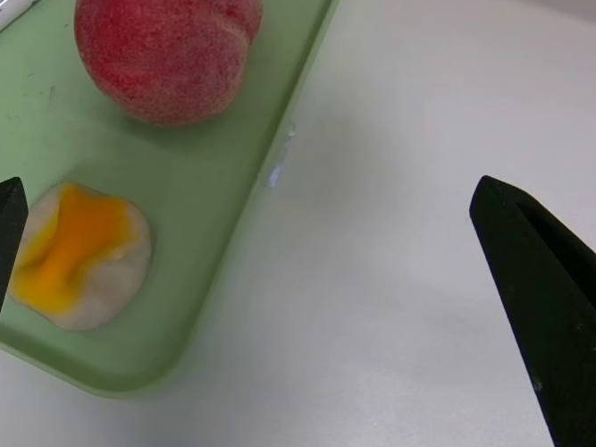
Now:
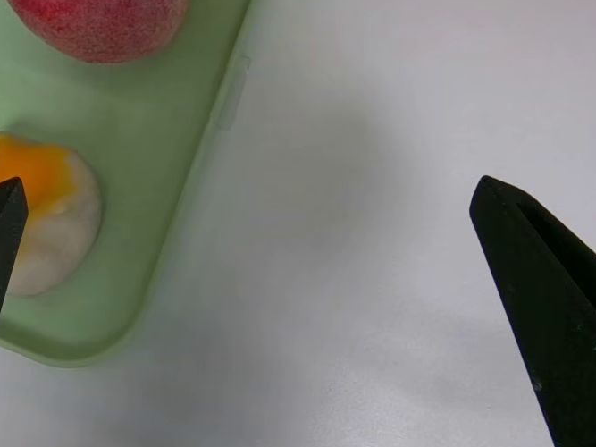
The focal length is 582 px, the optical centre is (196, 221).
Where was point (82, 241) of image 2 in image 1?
[135, 285]
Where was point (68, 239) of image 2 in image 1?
[124, 282]
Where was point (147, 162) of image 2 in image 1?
[196, 213]
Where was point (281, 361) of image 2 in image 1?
[310, 404]
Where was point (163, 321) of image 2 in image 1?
[203, 360]
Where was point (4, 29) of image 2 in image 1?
[71, 82]
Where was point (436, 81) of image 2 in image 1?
[465, 157]
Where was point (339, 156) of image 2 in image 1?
[372, 219]
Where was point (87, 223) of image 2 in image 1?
[141, 269]
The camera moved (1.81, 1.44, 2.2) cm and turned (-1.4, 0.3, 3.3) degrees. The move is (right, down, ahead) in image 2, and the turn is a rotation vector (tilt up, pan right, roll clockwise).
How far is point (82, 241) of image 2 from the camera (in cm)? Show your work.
Same point in image 1: (135, 285)
Lens distortion: small
Without the rotation = (135, 285) rotated by (1.4, -0.3, -3.3) degrees = (135, 274)
Disparity in x = 135 − 82 = 53 px
Pixels from centre = 135 − 196 = -61 px
Depth = (focal length × move right − pixels from centre × move ahead) ÷ disparity = (582 × 1.81 − (-61) × 2.2) ÷ 53 = (1053.42 − (-134.2)) ÷ 53 = 1187.62 ÷ 53 = 22.4 cm
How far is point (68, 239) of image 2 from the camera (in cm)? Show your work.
Same point in image 1: (124, 282)
Lens distortion: small
Without the rotation = (124, 282) rotated by (1.4, -0.3, -3.3) degrees = (124, 272)
Disparity in x = 124 − 68 = 56 px
Pixels from centre = 124 − 196 = -72 px
Depth = (focal length × move right − pixels from centre × move ahead) ÷ disparity = (582 × 1.81 − (-72) × 2.2) ÷ 56 = (1053.42 − (-158.4)) ÷ 56 = 1211.82 ÷ 56 = 21.6 cm
